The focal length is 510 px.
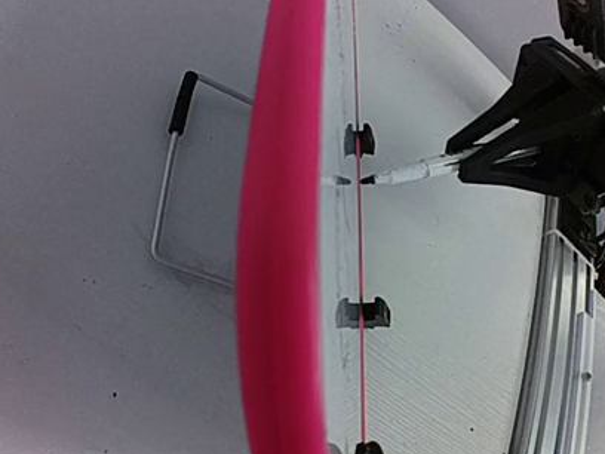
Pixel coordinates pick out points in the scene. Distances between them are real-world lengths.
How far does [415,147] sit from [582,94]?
264mm

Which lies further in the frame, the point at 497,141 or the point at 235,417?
the point at 235,417

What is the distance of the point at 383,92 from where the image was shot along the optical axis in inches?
20.05

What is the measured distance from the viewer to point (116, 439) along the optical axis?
0.804 feet

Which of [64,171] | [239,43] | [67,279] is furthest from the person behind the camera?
[239,43]

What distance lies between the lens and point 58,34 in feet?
1.090

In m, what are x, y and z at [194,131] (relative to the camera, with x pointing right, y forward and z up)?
(-0.079, 0.361, 0.069)

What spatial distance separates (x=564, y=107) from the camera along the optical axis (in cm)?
23.4

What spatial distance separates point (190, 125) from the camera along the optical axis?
1.187 ft

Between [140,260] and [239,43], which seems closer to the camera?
[140,260]

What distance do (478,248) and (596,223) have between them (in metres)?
0.254

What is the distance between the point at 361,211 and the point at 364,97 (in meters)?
0.137

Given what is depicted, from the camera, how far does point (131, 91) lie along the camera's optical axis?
0.347 m

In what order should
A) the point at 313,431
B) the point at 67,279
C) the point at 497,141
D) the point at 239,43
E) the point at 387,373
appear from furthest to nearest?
1. the point at 239,43
2. the point at 387,373
3. the point at 67,279
4. the point at 497,141
5. the point at 313,431

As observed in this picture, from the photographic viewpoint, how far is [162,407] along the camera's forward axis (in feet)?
0.874

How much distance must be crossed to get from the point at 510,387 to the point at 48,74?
1.494 ft

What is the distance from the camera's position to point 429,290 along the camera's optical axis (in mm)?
414

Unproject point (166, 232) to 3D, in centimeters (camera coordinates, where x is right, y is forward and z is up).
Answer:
(-8.7, 31.6, -0.4)

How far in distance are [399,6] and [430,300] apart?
0.414 m

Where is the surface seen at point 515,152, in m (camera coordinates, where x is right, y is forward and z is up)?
(0.118, 0.261, 0.041)

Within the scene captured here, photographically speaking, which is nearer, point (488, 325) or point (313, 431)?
point (313, 431)

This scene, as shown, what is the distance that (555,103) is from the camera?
0.237 metres

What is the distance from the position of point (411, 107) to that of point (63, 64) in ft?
1.159
